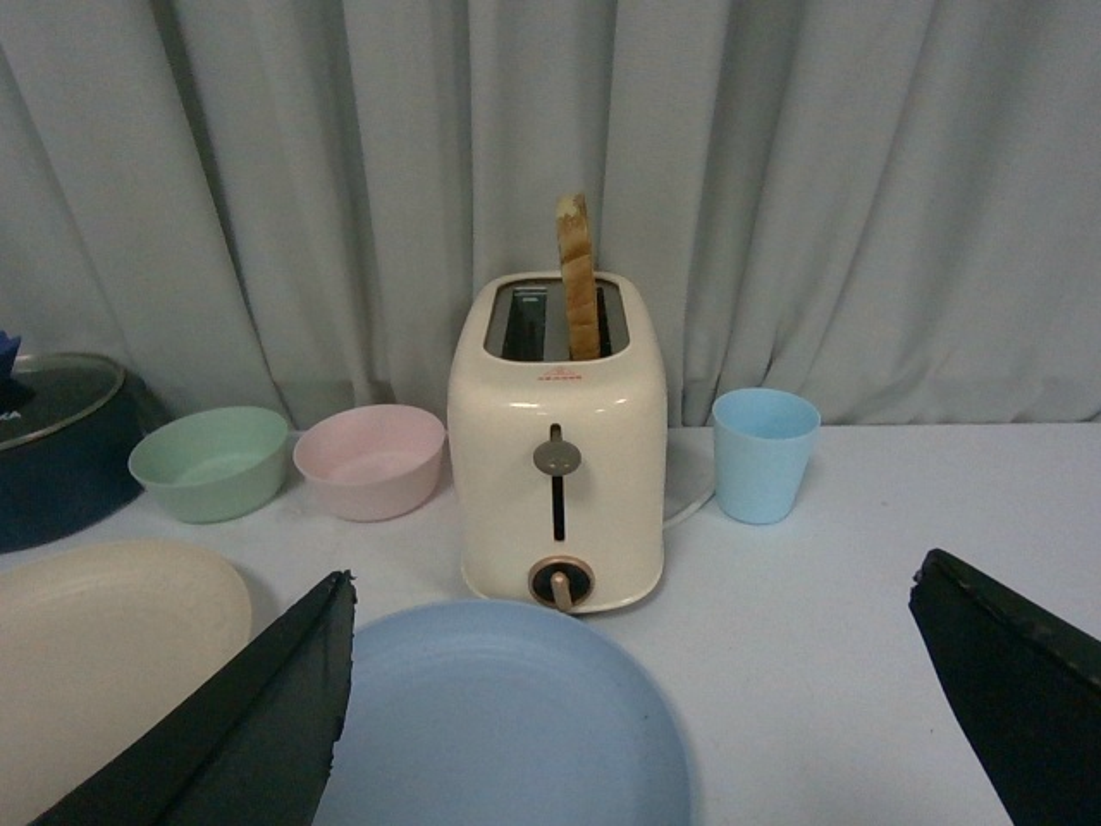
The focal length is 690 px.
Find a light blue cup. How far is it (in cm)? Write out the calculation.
Location: (747, 468)
Edge pixels: (766, 389), (766, 523)
Size in pixels = 523 - 389 = 134 px
Real size ≈ 10.1 cm
Distance = focal length · real size / size in pixels = 690 · 10.1 / 134 = 52.0 cm
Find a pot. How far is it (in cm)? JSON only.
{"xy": [71, 431], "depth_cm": 49.3}
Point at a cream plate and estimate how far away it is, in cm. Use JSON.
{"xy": [116, 628], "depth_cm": 43.4}
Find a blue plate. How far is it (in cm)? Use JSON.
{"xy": [499, 713], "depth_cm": 37.0}
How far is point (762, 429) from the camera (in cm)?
52.3
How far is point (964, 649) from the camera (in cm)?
8.7
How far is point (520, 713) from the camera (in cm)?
36.9
